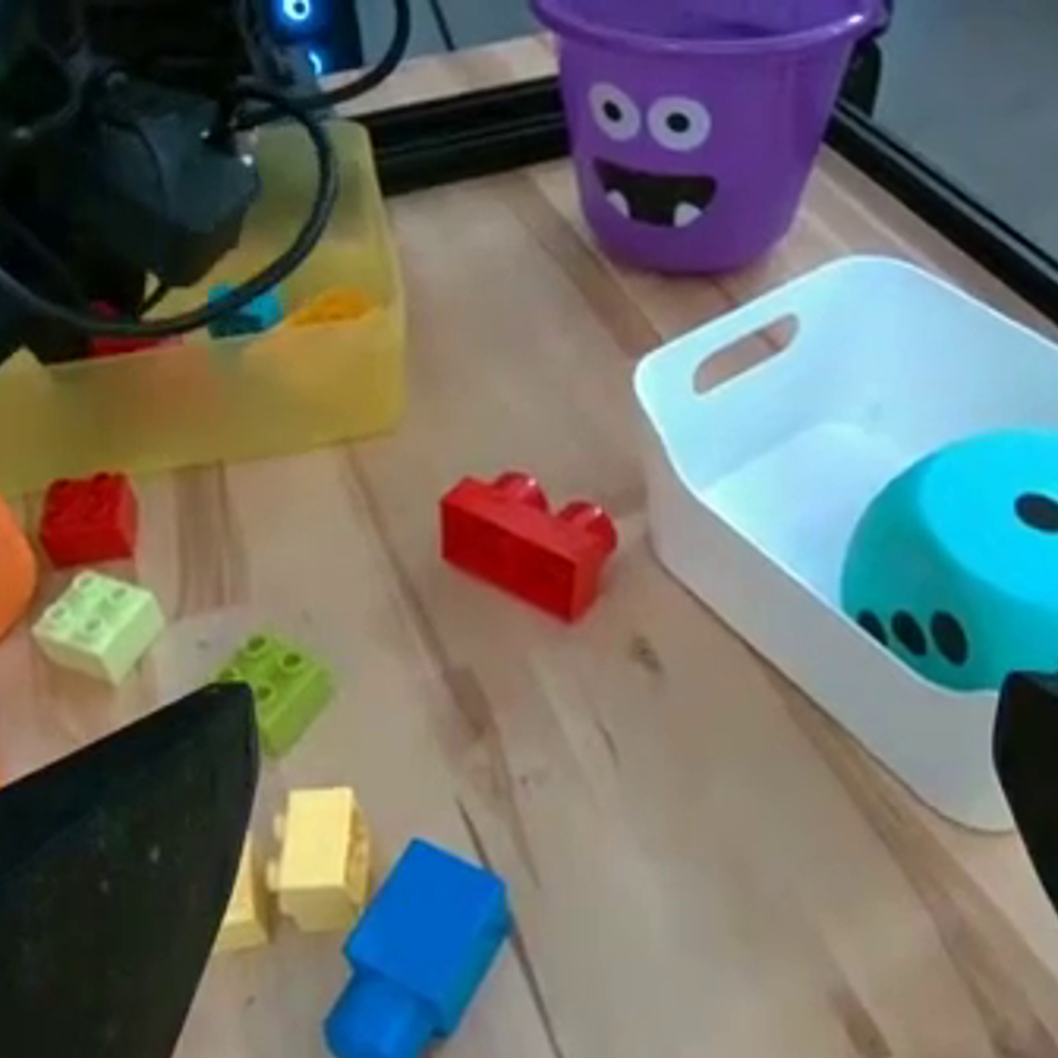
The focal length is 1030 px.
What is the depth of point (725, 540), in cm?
34.7
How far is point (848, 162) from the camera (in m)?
0.63
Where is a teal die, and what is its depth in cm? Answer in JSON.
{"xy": [1024, 562], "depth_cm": 29.3}
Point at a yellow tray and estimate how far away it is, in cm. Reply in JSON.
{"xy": [297, 388], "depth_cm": 43.6}
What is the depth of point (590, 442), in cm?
46.2
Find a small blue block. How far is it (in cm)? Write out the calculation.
Location: (429, 930)
Edge pixels: (351, 932), (470, 997)
Size in pixels = sqrt((470 - 351)^2 + (997 - 932)^2) = 136 px
Physical size ≈ 3.8 cm
Depth = focal length * physical size / size in pixels = 1030 * 3.8 / 136 = 28.8 cm
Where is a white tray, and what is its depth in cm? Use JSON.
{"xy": [908, 373], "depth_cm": 43.3}
